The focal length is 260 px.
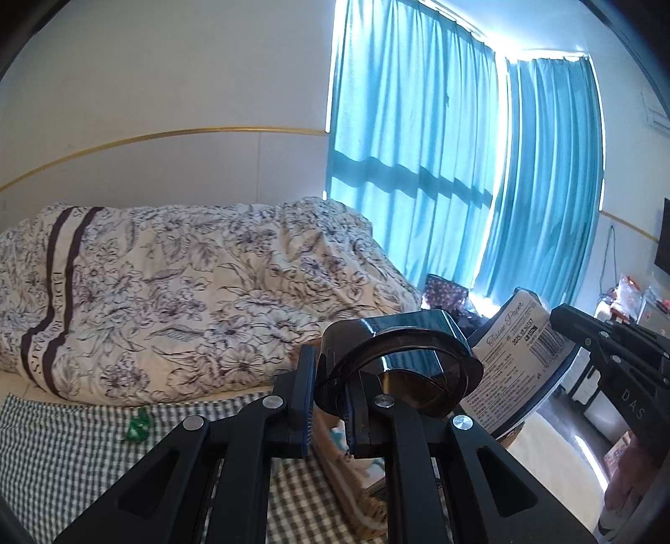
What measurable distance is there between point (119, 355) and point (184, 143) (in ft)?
3.04

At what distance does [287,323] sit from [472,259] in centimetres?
202.2

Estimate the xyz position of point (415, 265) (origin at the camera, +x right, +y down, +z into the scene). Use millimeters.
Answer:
(644, -157, 1751)

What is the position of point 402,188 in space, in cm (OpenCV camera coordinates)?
(47.2, -59.9, 143.8)

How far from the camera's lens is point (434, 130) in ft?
4.36

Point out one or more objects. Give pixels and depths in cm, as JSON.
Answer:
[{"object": "pack", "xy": [516, 360], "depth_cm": 14.2}, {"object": "floral quilt", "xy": [168, 293], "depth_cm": 53.8}]

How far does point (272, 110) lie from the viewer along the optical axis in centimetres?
96.0

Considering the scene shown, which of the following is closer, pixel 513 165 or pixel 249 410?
pixel 249 410

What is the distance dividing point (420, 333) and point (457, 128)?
75.40 inches

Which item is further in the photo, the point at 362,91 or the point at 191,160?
the point at 362,91

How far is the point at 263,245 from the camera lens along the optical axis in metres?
0.65

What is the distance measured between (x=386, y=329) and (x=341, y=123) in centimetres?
136.8

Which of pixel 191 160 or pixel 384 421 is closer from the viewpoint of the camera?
pixel 384 421

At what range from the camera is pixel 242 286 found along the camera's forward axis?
0.59 metres

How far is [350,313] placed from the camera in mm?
546

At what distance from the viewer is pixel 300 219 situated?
0.72 metres

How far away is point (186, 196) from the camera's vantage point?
3.217 feet

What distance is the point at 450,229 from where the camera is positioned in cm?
177.3
